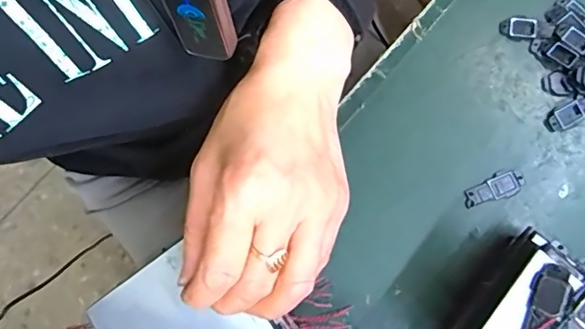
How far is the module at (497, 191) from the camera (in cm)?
31.5
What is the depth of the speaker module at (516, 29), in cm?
33.6
